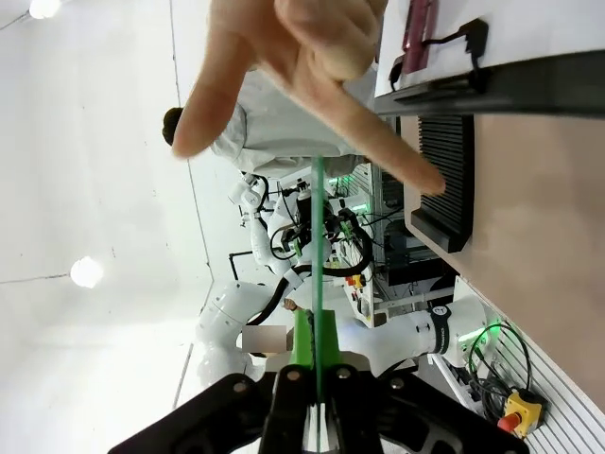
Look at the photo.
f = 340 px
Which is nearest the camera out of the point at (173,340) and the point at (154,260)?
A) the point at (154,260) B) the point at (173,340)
B
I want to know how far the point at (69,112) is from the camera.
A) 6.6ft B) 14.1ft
B
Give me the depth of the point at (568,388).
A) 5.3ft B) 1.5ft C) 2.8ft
B
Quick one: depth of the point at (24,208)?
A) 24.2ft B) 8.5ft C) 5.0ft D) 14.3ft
D
